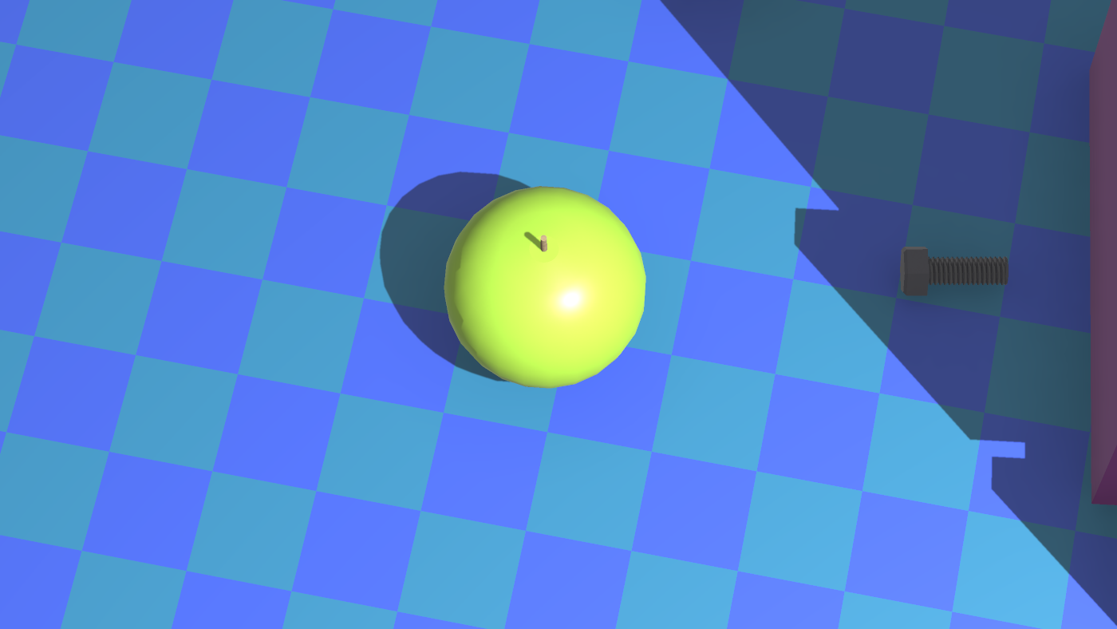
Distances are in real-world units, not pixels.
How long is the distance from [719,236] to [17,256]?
0.286 m

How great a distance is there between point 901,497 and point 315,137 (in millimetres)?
285

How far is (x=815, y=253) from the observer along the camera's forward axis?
1296mm

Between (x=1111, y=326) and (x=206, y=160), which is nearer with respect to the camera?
(x=1111, y=326)

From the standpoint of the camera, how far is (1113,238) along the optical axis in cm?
123.1

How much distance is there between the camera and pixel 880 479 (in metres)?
1.257

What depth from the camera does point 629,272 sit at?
48.44 inches

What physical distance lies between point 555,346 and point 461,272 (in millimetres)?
47

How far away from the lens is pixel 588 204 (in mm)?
1236

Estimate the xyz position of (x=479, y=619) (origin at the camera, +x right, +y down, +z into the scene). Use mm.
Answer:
(-31, 118, 1236)

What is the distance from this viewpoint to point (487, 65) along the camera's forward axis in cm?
133.1

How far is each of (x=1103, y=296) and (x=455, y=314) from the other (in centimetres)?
25.5

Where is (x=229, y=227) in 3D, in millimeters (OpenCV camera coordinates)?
(-135, -35, 1303)

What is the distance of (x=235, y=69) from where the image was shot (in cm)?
133.1

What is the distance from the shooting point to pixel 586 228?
122.5 centimetres

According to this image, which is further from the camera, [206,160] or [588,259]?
[206,160]

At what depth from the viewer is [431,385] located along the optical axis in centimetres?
127.5

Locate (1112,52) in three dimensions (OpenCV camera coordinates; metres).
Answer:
(0.220, -0.104, 1.260)

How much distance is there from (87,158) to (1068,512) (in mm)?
425

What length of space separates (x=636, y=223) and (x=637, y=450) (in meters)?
0.099
